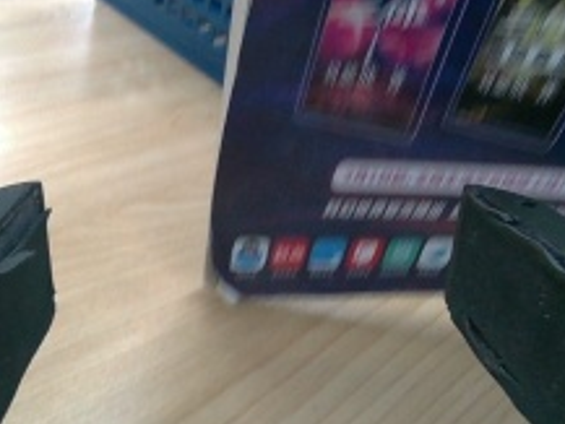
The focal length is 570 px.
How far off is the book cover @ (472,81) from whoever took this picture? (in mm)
Approx. 177 millimetres
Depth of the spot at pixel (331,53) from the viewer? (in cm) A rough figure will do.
Approx. 17 centimetres
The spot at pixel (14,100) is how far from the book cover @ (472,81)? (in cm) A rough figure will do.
Approx. 26 centimetres
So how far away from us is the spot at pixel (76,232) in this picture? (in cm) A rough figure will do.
Approx. 25 centimetres
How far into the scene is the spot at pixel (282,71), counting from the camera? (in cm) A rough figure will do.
Approx. 17 centimetres
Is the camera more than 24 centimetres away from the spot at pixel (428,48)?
No
